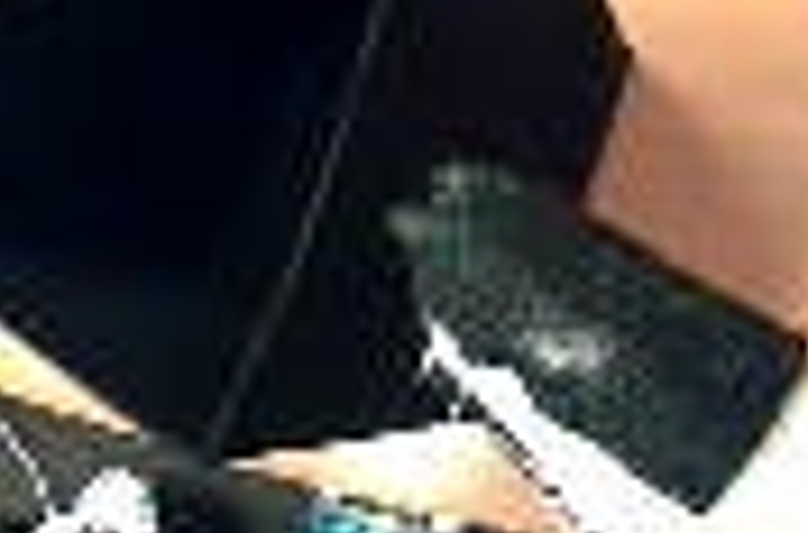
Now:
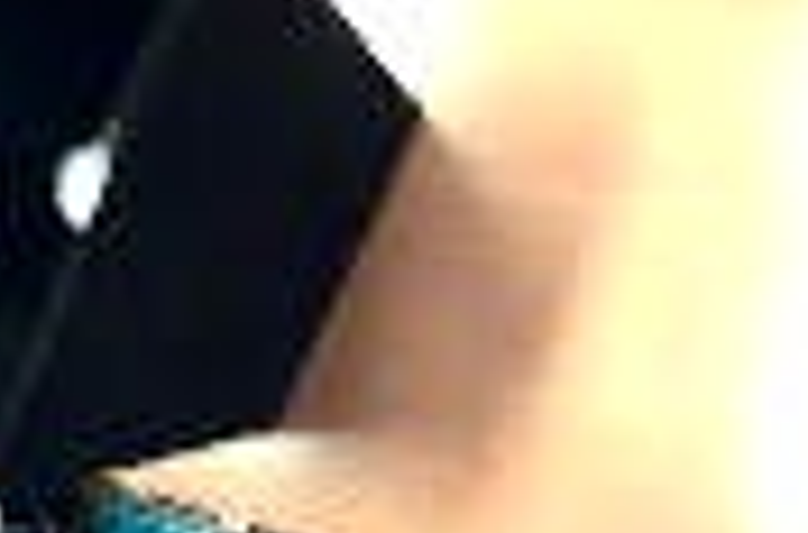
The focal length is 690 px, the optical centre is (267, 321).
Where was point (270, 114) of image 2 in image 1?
[507, 13]
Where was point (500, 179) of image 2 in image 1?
[721, 110]
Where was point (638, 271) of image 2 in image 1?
out of view
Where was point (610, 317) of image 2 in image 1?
out of view
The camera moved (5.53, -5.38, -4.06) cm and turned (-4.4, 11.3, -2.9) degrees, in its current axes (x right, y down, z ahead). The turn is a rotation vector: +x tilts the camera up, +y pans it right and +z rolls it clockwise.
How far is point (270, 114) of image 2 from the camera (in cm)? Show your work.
In image 1: (507, 13)
Lens distortion: too large to triangulate
Depth by eye ≈ 32.6 cm
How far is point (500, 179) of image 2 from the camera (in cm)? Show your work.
In image 1: (721, 110)
Lens distortion: too large to triangulate
Depth by eye ≈ 46.4 cm
